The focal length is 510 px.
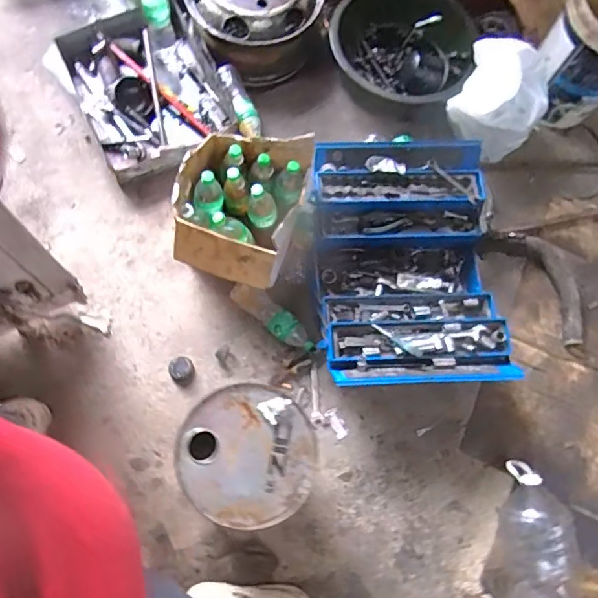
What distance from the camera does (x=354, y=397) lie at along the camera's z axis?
4.575ft

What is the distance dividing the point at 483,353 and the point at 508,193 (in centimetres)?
62.3

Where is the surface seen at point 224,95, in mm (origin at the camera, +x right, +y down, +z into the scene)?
(-241, -640, 1638)

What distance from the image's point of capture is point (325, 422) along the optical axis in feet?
4.524

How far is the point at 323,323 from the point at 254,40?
3.077ft

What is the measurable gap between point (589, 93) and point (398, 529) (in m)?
1.477

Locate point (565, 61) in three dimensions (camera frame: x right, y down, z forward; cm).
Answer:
(80.0, -71.5, 165.0)

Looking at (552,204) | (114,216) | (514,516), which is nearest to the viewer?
(514,516)

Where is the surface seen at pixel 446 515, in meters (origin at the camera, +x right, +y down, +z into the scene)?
(0.383, 0.568, 1.331)

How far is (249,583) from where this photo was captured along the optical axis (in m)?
1.187

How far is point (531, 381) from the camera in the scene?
1508mm

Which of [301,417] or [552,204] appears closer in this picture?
[301,417]

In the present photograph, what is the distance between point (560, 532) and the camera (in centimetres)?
119.9

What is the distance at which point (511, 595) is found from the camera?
48.43 inches

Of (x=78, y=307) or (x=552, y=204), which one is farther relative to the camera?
(x=552, y=204)

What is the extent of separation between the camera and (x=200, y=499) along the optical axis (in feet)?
3.134

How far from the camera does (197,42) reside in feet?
5.482

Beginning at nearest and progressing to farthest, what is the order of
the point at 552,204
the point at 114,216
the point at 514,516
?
1. the point at 514,516
2. the point at 114,216
3. the point at 552,204

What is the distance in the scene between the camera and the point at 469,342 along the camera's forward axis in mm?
1326

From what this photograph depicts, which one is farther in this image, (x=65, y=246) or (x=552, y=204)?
(x=552, y=204)

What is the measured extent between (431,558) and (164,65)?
5.464ft

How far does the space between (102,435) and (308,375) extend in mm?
570

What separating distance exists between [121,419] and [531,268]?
1.285 meters
